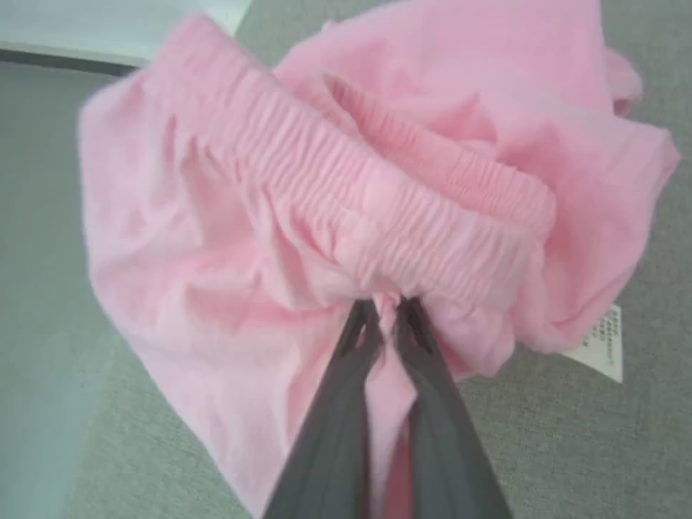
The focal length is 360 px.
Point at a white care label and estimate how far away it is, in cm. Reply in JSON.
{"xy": [600, 345], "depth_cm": 16.8}
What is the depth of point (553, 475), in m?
0.153
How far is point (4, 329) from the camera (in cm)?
58.7
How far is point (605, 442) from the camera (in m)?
0.154
